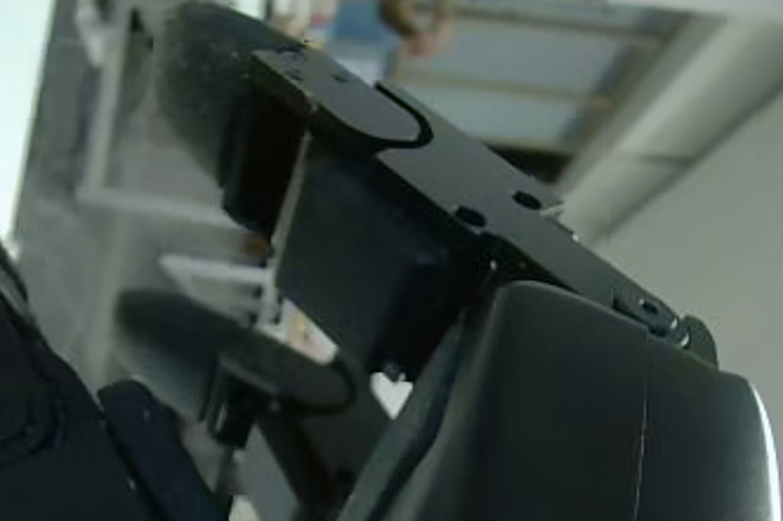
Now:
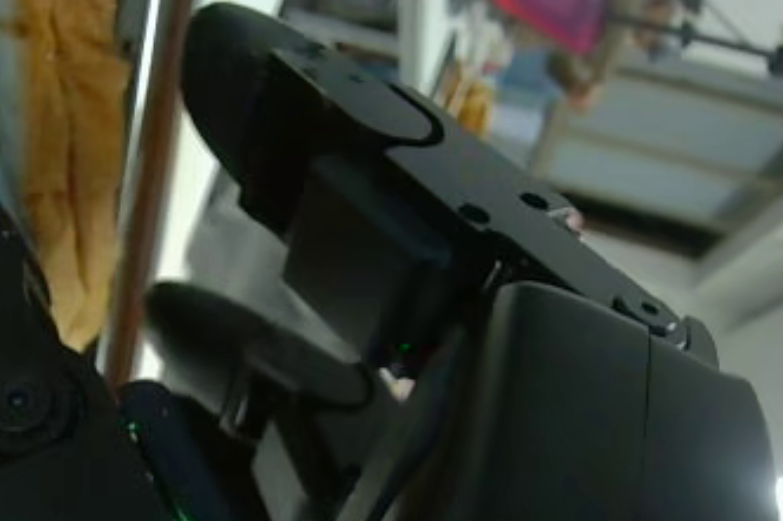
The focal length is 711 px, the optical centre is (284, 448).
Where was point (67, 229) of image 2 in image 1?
out of view
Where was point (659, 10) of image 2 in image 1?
out of view
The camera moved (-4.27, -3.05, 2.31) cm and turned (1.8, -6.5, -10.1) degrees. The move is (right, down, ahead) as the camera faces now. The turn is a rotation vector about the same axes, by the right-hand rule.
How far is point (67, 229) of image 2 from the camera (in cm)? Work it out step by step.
Match in image 1: out of view, so can't triangulate
Depth by eye ≈ 10.6 cm
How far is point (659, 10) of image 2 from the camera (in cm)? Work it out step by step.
Match in image 1: out of view, so can't triangulate
Depth by eye ≈ 256.6 cm
